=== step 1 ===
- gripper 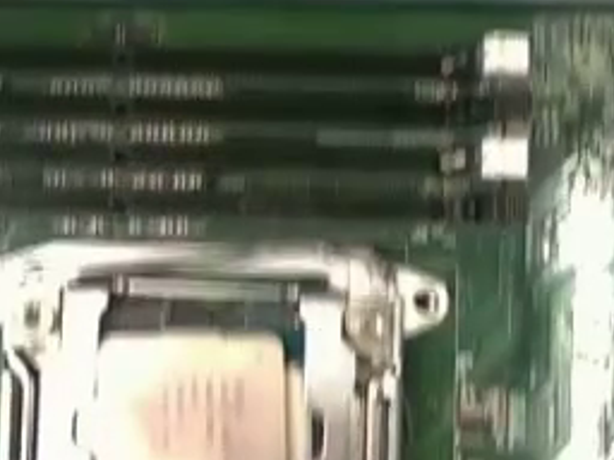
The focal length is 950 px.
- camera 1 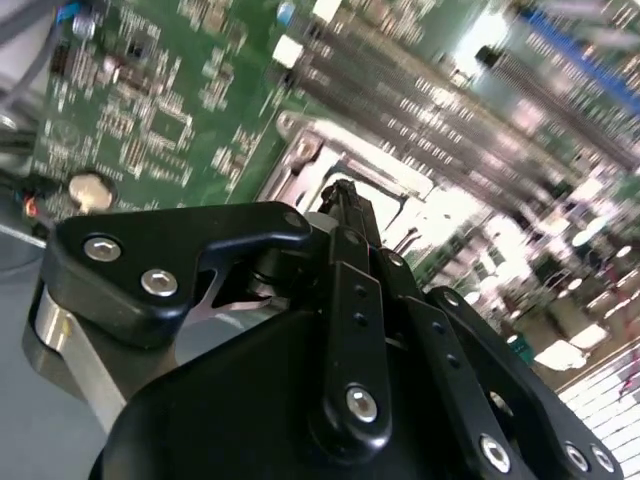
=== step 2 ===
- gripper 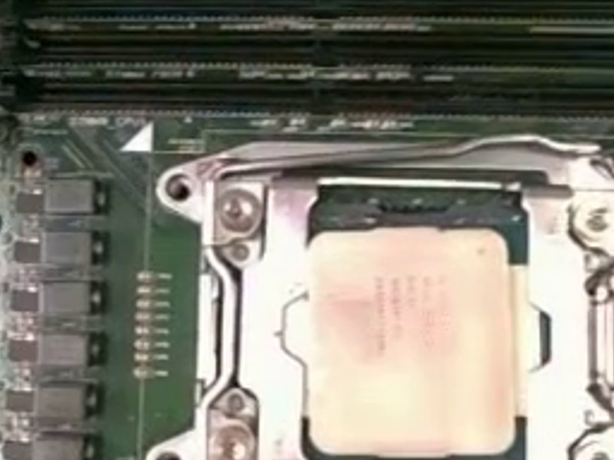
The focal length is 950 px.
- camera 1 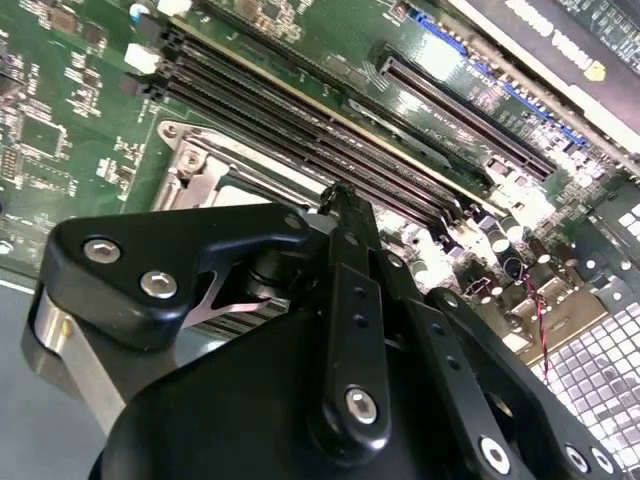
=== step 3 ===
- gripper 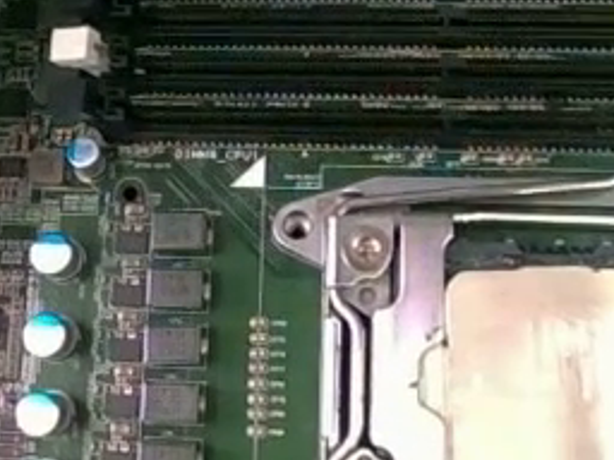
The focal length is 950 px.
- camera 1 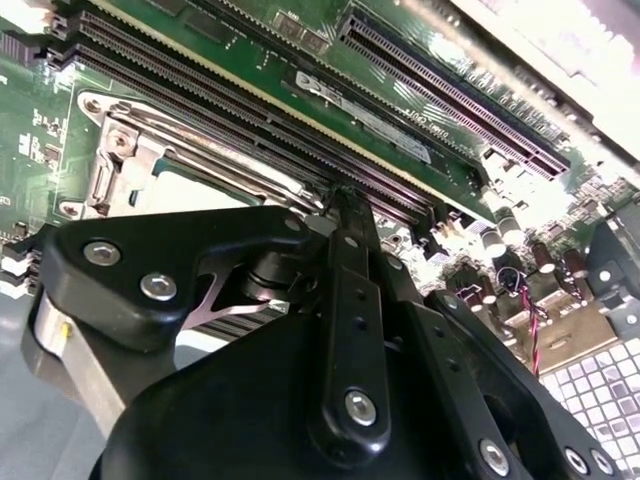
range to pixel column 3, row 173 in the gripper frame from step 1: 20.1 centimetres.
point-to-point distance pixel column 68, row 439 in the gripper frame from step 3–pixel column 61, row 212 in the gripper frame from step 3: 4.3 centimetres.
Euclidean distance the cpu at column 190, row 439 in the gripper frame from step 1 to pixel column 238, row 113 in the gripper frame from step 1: 6.9 centimetres.
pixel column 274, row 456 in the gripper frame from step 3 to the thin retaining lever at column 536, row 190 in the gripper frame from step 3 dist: 6.8 centimetres.
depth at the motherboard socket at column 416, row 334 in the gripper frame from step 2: 18.5 centimetres.
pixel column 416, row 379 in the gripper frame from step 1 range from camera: 20.6 centimetres.
